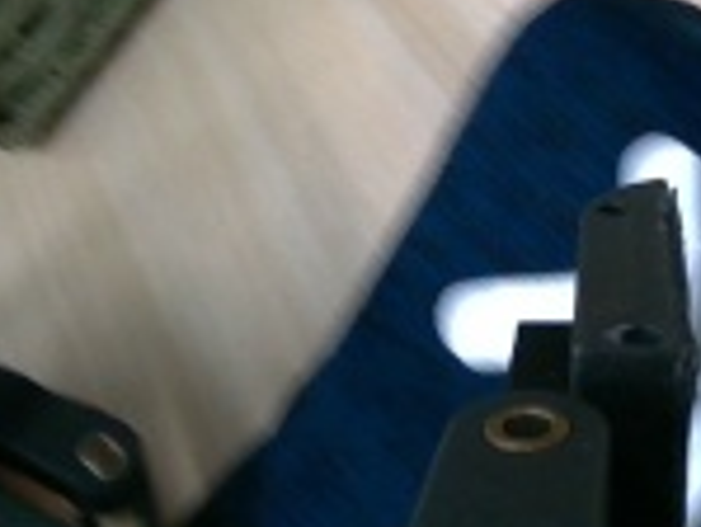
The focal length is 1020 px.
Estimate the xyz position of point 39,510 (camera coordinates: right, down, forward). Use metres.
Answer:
(-0.040, 0.033, 0.153)

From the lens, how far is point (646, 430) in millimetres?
73

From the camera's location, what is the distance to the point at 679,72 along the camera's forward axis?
0.119 m

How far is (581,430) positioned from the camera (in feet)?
0.223

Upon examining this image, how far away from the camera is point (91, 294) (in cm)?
25.8

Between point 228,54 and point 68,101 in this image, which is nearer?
point 228,54

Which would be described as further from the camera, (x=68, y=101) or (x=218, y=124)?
(x=68, y=101)

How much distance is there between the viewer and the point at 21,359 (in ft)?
0.891

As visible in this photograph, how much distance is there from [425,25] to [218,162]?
0.060 metres

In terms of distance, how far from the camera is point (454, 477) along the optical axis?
0.066m

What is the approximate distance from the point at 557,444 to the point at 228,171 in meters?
0.172

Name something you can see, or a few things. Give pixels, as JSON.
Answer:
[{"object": "lettered fabric", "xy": [552, 162]}]

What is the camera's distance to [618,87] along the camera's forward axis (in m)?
0.127

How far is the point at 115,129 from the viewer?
264mm

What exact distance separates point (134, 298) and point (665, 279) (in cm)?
18.0

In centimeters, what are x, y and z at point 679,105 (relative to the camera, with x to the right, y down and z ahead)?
(4.0, -1.9, 11.9)

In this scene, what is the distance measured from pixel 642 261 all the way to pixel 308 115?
0.140 meters
